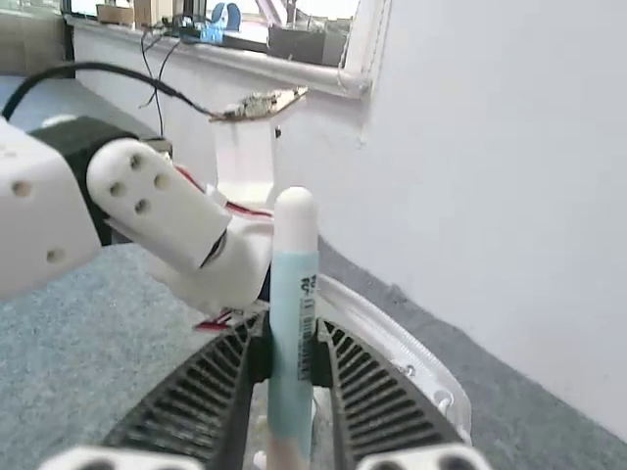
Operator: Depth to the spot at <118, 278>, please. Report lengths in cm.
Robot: 57.3 centimeters
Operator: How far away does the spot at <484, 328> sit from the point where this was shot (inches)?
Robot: 24.6 inches
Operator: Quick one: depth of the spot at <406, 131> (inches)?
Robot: 27.3 inches
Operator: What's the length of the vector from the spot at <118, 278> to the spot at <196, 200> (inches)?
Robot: 17.0 inches
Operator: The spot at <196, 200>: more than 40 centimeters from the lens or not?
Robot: nope
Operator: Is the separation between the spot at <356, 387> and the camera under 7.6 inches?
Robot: yep
